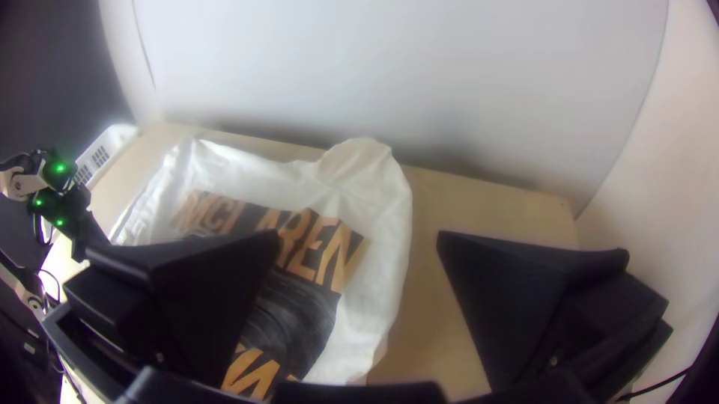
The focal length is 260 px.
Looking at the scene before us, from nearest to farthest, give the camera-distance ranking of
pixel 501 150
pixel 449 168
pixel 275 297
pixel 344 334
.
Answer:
pixel 344 334 < pixel 275 297 < pixel 501 150 < pixel 449 168

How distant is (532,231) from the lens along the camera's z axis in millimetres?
378

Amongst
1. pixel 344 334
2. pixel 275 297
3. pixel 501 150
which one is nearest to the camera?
pixel 344 334

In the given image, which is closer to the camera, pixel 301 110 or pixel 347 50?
pixel 347 50

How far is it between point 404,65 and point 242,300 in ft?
1.89

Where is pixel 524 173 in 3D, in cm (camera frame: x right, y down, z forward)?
(47.0, 0.7, 62.9)

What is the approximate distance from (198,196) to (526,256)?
0.53 metres

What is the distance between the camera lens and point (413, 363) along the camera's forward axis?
24.5 cm

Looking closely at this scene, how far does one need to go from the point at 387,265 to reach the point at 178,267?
30.8cm

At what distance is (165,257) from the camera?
0.152 ft

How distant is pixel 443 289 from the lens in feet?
1.05

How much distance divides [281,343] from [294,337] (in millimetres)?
20

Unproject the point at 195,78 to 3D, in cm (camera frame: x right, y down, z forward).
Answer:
(-62.1, -35.3, 78.2)

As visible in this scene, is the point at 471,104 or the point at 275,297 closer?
the point at 275,297

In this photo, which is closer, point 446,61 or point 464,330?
point 464,330

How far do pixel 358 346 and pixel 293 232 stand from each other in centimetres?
20.7

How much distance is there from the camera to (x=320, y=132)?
77.2 cm

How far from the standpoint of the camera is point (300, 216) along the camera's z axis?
1.340ft

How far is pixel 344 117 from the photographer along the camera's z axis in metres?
0.71

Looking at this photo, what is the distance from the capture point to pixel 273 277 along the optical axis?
1.087ft

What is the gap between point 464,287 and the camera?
82 mm

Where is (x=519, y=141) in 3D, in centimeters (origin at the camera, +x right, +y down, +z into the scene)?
(41.4, -7.8, 57.6)

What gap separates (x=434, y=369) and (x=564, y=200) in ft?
1.41
